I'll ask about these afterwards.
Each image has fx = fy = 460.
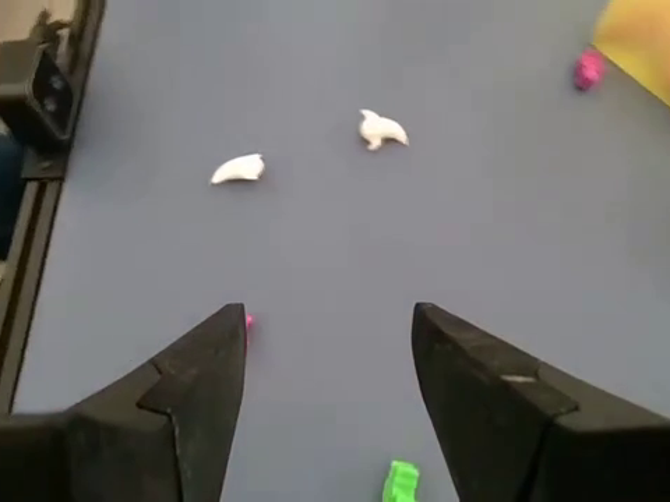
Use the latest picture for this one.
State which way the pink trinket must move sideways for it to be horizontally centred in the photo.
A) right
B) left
B
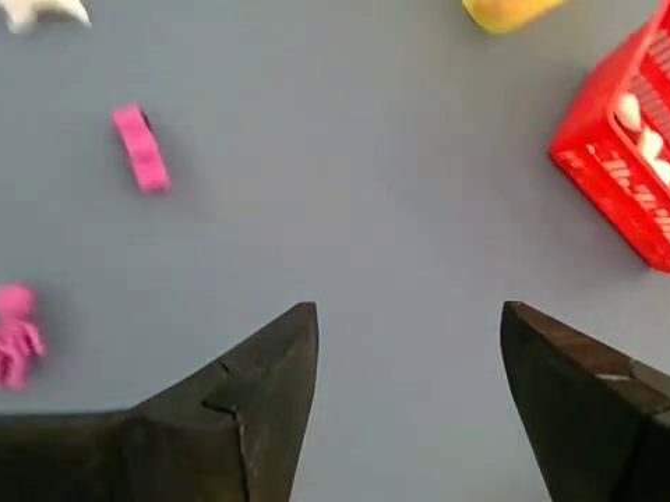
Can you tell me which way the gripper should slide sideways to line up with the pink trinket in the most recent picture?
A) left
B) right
A
